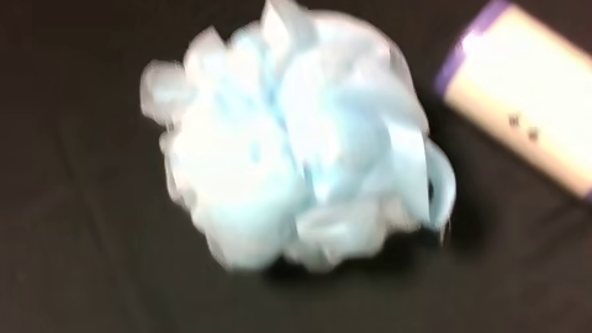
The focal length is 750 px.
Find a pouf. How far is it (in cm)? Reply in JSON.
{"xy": [296, 153], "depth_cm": 36.4}
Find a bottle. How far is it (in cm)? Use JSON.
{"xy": [550, 98], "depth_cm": 40.1}
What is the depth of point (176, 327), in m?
0.441
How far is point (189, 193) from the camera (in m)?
0.384
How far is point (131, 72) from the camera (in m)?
0.477
